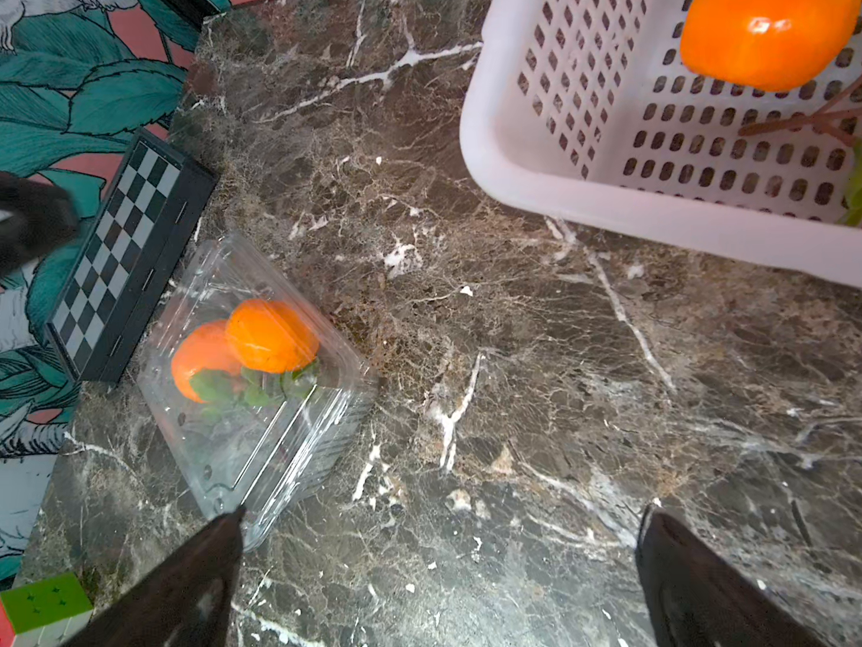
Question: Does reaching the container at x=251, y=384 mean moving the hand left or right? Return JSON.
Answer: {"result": "left"}

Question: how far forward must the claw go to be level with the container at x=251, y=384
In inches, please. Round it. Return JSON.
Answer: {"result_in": 8}

